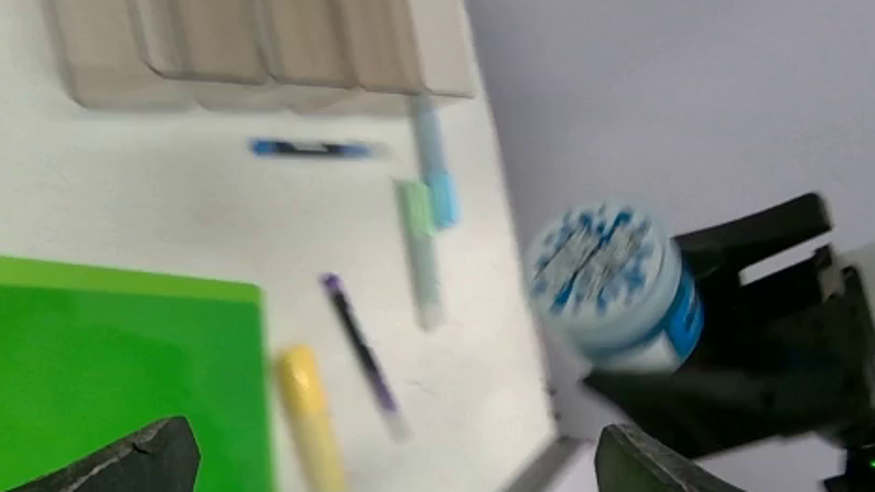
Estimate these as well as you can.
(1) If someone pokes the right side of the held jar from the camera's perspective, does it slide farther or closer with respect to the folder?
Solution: Closer
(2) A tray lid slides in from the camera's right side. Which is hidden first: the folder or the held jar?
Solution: The held jar
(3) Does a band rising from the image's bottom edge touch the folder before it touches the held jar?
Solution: Yes
